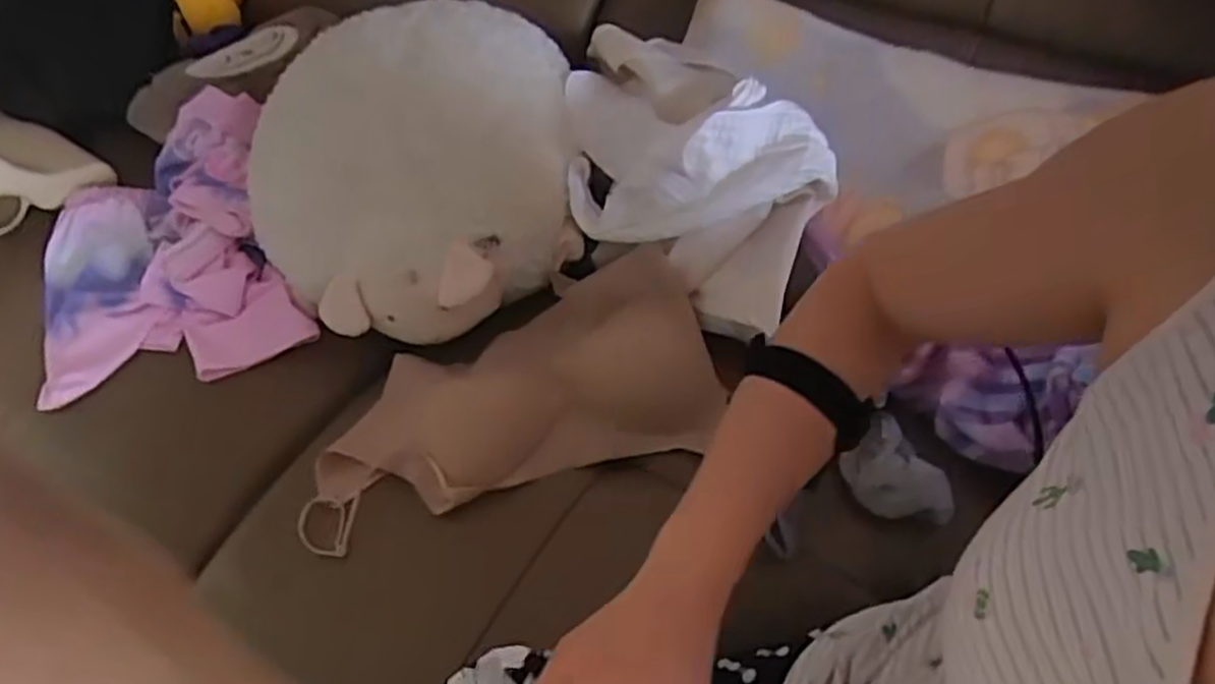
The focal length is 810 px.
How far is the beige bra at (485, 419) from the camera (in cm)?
71.7
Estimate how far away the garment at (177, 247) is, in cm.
81.5
